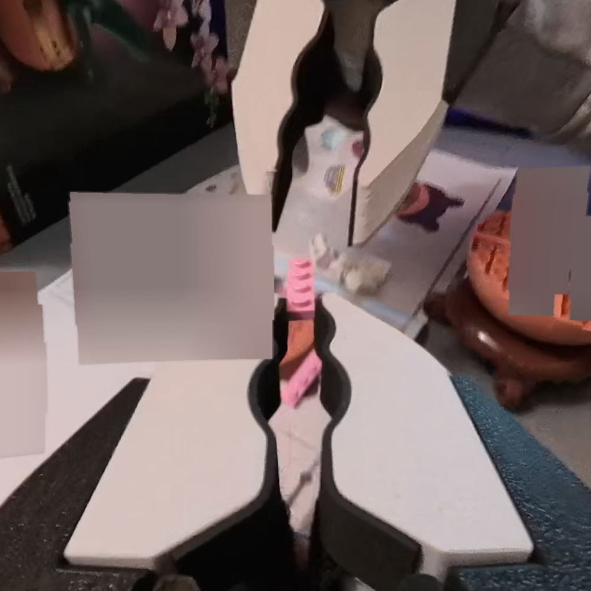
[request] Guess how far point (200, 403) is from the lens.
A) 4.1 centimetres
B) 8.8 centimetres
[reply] B
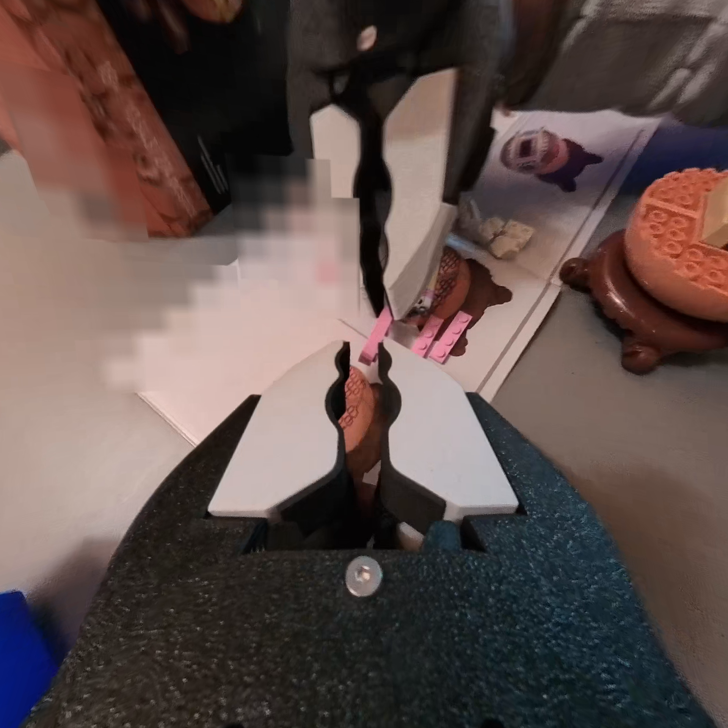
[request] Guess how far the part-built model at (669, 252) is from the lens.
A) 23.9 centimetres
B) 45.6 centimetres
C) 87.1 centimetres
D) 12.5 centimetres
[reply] D
